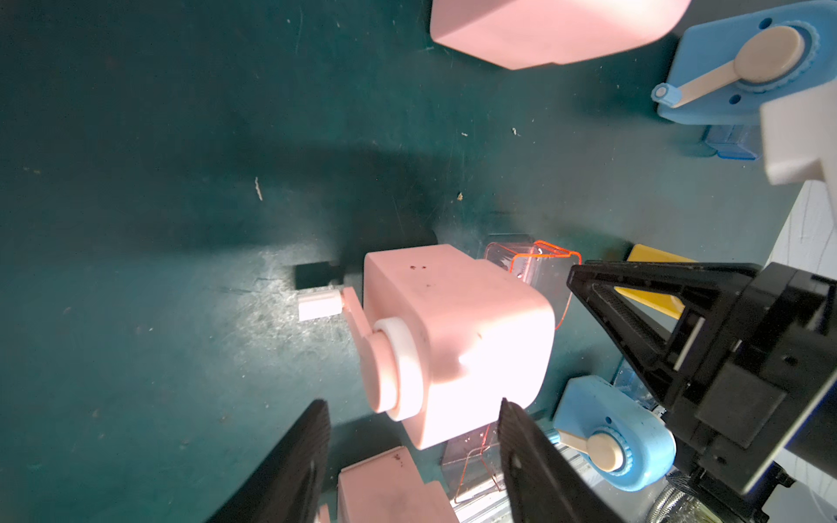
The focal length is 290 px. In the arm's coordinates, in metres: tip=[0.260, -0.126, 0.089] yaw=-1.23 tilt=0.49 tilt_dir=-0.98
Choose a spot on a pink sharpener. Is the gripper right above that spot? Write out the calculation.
Pink sharpener: at (453, 343)
Going straight down, the gripper lands at: (406, 406)
Gap right in the picture ≈ 0.017 m
Gap up in the picture ≈ 0.021 m
Picture right, in the arm's axes = (cos(yaw), sin(yaw)) = (cos(-1.23), sin(-1.23)) = (0.334, -0.942)
Picture up, in the arm's axes = (-sin(yaw), cos(yaw)) = (0.942, 0.334)
Move = gap right × picture right + gap up × picture up = 0.017 × (0.334, -0.942) + 0.021 × (0.942, 0.334) = (0.025, -0.009) m
Target = tip + move = (0.260, -0.126) + (0.025, -0.009) = (0.285, -0.135) m
Length of the move = √(0.025² + (-0.009)²) = 0.027 m
Lined up (within 0.02 m)? 0.027 ≥ 0.02, so no
